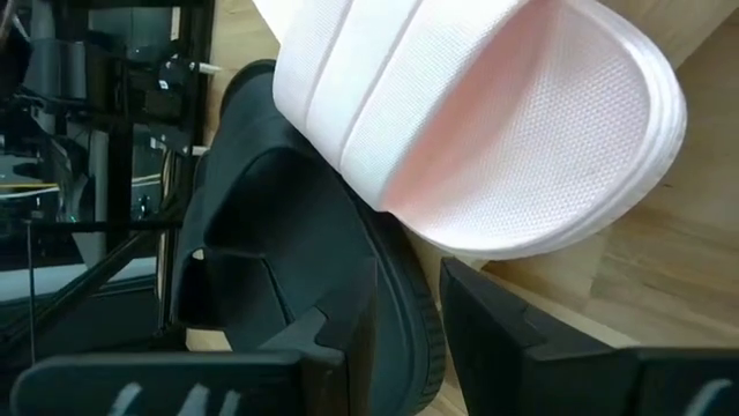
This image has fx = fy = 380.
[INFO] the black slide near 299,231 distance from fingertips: 10.9 cm
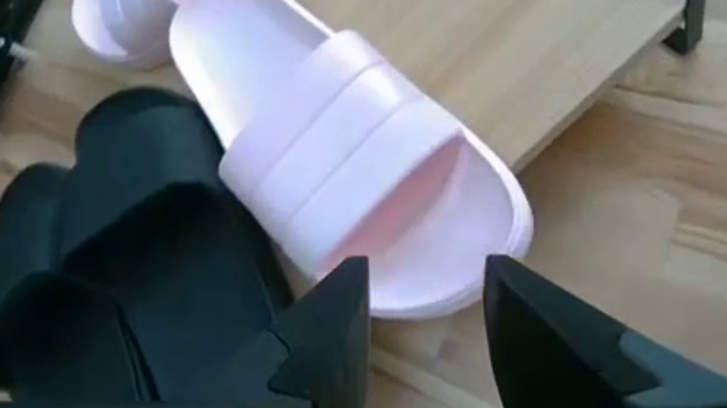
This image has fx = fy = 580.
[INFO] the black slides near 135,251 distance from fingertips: 24.6 cm
